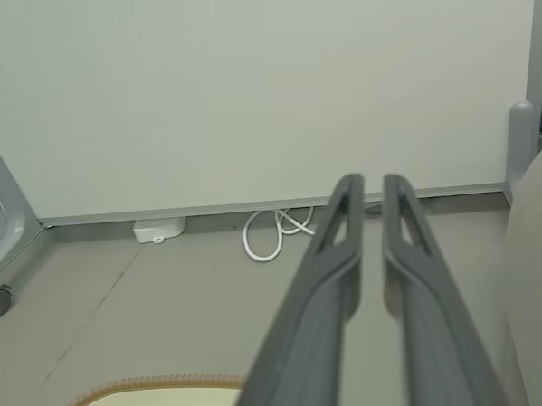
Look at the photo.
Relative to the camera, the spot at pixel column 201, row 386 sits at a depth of 488 millimeters.
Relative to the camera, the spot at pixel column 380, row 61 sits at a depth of 656 millimeters.
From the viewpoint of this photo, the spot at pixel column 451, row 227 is 793 millimeters away.
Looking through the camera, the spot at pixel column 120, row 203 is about 934 millimeters away.
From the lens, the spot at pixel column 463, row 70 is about 635 millimeters away.
